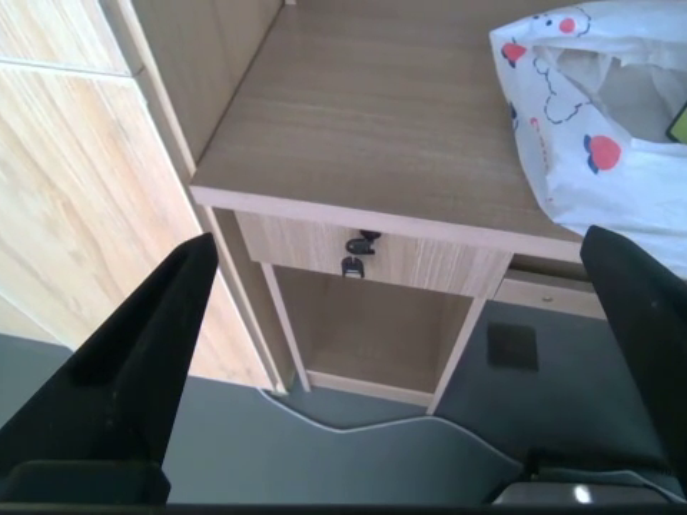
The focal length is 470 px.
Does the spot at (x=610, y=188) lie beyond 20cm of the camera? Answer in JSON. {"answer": true}
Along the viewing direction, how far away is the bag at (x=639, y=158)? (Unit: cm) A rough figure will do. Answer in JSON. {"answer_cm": 33}
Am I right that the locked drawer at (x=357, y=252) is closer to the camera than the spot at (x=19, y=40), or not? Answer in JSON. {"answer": false}
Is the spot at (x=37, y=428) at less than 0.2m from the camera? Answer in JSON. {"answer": true}
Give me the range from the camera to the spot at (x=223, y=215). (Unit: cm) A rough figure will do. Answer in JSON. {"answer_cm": 53}
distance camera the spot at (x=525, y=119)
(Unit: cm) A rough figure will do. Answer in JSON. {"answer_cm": 41}
